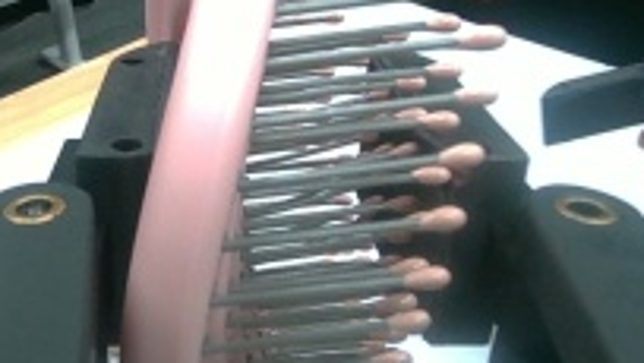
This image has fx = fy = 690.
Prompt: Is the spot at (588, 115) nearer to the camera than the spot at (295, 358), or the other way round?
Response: It's the spot at (295, 358).

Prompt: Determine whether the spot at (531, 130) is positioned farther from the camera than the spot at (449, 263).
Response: yes

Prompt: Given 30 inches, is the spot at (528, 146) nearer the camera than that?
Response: yes

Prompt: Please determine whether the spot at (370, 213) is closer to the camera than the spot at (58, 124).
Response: yes

